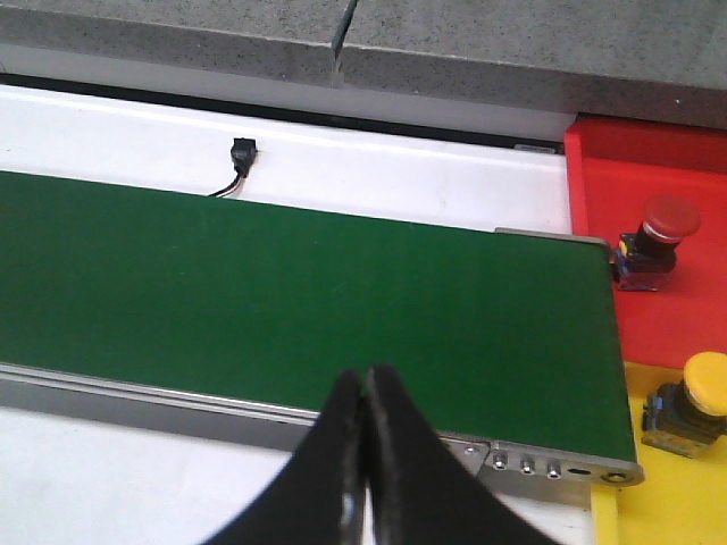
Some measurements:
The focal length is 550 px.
Question: Which is farther from the spot the photo was taken from, the red tray at (682, 312) or the yellow tray at (659, 500)?
Answer: red tray

Question: Please compare the spot at (336, 120) and the spot at (324, 422) and say which is nearer to the camera.
Answer: spot at (324, 422)

Question: How much distance separates the camera from the spot at (333, 375)? Measure in centimeters. Leave out the unit.
Answer: 31.6

